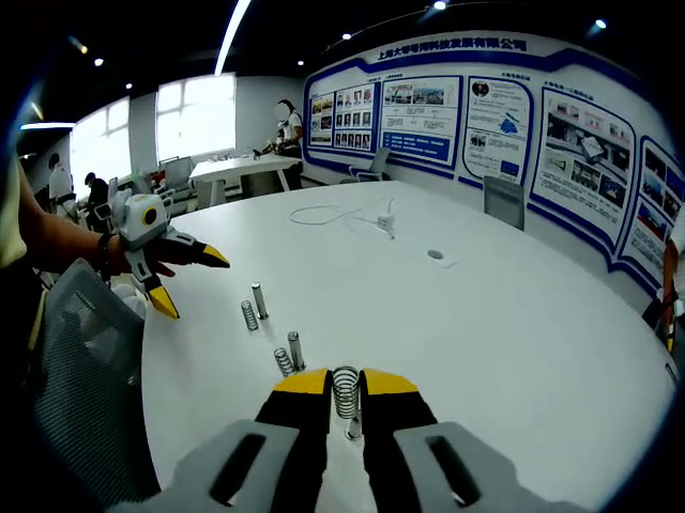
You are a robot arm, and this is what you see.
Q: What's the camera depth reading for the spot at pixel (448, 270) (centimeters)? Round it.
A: 44 cm
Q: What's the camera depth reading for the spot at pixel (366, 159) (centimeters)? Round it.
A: 300 cm
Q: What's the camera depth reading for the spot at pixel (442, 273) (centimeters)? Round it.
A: 43 cm
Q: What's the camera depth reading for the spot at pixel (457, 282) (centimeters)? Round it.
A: 40 cm
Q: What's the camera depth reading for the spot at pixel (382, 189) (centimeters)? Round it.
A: 102 cm
